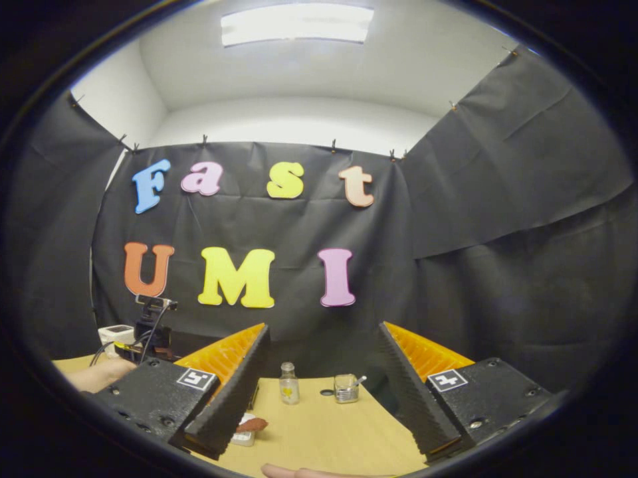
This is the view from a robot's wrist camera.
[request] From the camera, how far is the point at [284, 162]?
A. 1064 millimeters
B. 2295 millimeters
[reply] A
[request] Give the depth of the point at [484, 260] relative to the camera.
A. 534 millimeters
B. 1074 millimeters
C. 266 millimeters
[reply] A
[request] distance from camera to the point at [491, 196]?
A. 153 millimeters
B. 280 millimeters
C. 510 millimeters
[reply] C
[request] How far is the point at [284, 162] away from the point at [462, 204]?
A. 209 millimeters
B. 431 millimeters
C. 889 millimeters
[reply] C
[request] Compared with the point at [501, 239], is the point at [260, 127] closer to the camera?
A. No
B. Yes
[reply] A
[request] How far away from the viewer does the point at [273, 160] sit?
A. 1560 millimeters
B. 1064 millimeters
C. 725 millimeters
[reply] B
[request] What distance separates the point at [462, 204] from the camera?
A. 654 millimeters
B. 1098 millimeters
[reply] A
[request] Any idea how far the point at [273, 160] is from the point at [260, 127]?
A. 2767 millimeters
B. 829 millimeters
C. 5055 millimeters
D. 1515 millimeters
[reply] B
